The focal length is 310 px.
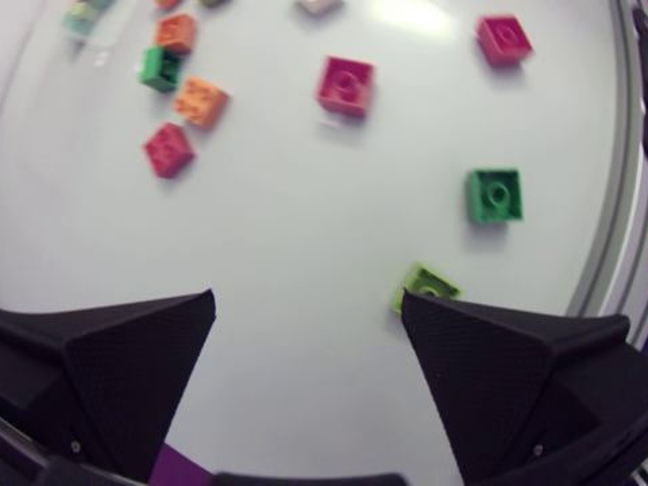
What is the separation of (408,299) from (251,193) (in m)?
0.142

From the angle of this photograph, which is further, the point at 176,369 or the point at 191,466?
the point at 191,466

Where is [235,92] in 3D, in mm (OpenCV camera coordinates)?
(-66, -113, 205)

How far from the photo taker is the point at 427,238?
19.1cm

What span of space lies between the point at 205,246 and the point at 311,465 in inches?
8.46

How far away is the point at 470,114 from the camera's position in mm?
177

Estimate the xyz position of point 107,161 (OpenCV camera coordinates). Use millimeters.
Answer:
(-210, -76, 235)

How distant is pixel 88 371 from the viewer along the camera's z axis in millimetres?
41

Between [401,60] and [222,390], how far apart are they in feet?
0.971

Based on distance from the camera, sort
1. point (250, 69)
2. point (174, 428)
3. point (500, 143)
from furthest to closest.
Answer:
point (174, 428) > point (250, 69) > point (500, 143)

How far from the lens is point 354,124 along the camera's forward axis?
0.192 metres

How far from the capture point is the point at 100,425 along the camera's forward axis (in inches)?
1.64

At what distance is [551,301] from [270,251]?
0.211 m

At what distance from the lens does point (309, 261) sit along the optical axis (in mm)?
207

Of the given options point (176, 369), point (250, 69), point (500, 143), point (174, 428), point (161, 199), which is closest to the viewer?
point (176, 369)

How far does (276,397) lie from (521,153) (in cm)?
25.8

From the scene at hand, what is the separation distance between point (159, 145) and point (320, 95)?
12.7 cm

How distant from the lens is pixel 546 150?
16.9 cm

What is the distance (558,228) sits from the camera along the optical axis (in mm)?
172

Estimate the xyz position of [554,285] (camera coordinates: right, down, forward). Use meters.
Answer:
(0.168, 0.034, 0.176)

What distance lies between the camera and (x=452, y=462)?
7.90 inches

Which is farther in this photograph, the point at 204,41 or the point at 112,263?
the point at 112,263

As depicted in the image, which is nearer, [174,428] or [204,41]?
[204,41]
